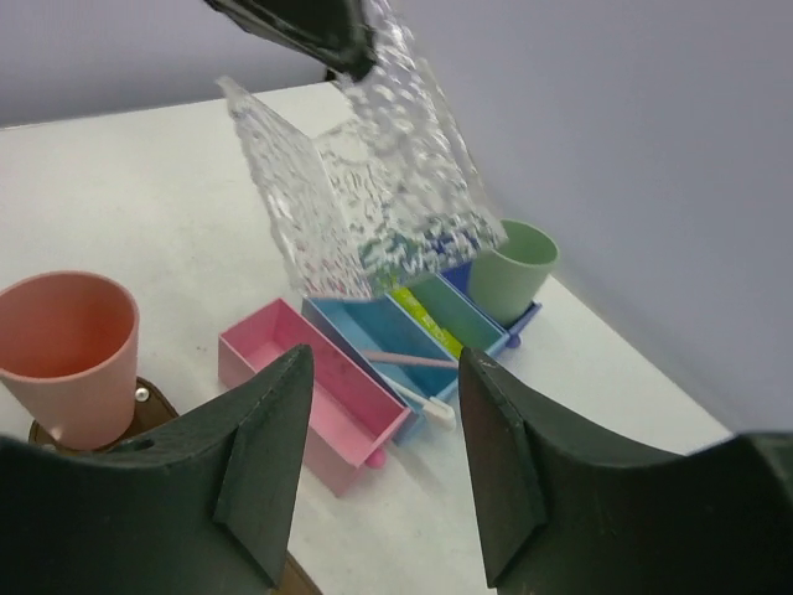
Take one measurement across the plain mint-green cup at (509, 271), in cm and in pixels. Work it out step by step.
True span ≈ 11.0 cm
Edge pixels: (482, 310), (540, 229)
Span in the image = √((540 − 482)² + (310 − 229)²) = 100 px
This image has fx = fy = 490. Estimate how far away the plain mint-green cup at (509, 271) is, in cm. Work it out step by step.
Depth = focal length × true span / span in the image = 490 × 11.0 / 100 = 53.9 cm
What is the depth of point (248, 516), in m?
0.08
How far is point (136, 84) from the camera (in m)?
0.75
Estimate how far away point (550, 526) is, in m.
0.07
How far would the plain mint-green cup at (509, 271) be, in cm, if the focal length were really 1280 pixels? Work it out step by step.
Depth = focal length × true span / span in the image = 1280 × 11.0 / 100 = 140.8 cm
